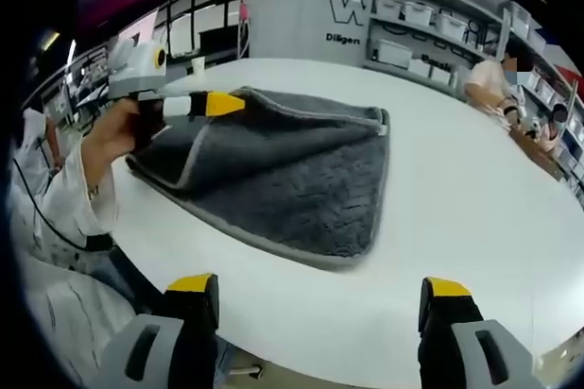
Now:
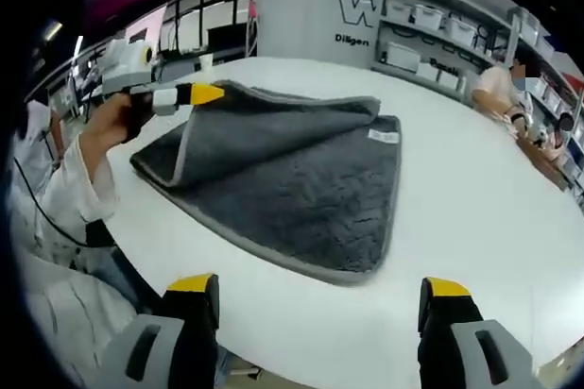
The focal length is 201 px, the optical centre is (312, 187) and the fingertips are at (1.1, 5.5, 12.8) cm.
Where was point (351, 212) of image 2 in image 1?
[339, 200]
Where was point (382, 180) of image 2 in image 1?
[370, 169]
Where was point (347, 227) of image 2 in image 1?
[335, 213]
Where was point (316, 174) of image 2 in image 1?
[305, 164]
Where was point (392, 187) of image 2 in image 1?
[381, 176]
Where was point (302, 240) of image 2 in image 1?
[291, 226]
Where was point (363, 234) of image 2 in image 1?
[352, 219]
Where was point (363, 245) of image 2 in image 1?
[351, 230]
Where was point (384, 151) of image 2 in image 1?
[372, 142]
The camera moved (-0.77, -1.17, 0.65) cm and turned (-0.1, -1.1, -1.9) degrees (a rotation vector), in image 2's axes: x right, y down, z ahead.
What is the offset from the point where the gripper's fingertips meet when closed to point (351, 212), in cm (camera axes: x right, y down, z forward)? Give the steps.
Match in image 1: (339, 200)
Lens distortion: too large to triangulate
Depth ≈ 19.9 cm
Right of the camera = (x - centre x) × depth / focal length = (351 - 312) × 19.9 / 201 = 3.9 cm
Down from the camera = (y - centre y) × depth / focal length = (212 - 187) × 19.9 / 201 = 2.5 cm
Offset = (right, down, depth) - fingertips = (3.9, 2.5, 19.9) - (1.1, 5.5, 12.8) = (2.8, -3.0, 7.1) cm
Would the fingertips close on that exact spot? no
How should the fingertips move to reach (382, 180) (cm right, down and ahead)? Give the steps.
Match in image 1: (370, 169)
Lens distortion: small
Without the rotation = (370, 169) rotated by (0.1, 1.1, 1.9) degrees = (375, 171)
Parallax in y = 171 - 180 = -9 px, too small to triangulate
Depth ≈ 23.9 cm
Right of the camera ≈ 8.7 cm
Down from the camera ≈ -0.8 cm
Offset = (right, down, depth) - fingertips = (8.7, -0.8, 23.9) - (1.1, 5.5, 12.8) = (7.6, -6.3, 11.1) cm
Would the fingertips close on that exact spot? no
